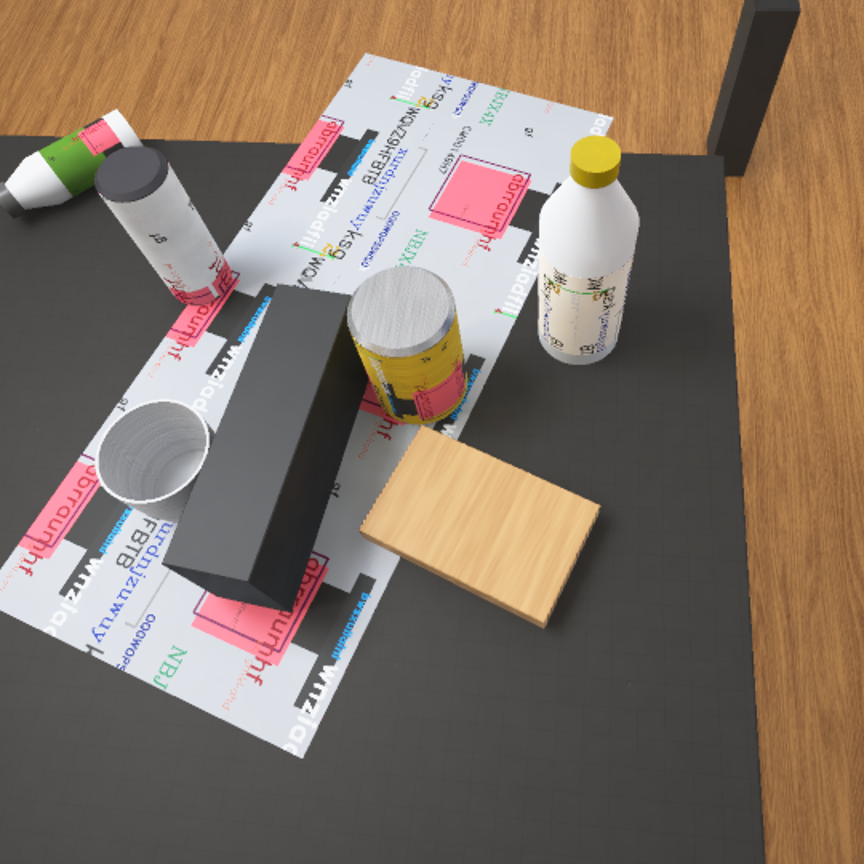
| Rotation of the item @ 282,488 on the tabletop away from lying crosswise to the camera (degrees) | 76 |
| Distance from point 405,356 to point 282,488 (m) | 0.116 |
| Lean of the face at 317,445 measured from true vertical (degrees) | 0 |
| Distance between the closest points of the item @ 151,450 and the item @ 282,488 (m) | 0.007 |
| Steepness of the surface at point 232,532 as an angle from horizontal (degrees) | 0 |
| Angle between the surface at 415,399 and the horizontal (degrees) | 90 |
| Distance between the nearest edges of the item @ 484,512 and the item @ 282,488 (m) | 0.035 |
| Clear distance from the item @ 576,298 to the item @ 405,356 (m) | 0.067 |
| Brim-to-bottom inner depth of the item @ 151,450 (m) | 0.067 |
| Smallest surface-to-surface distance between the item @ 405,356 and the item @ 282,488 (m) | 0.007 |
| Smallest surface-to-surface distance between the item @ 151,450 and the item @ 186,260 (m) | 0.131 |
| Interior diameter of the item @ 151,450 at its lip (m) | 0.073 |
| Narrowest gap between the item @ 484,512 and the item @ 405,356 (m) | 0.008 |
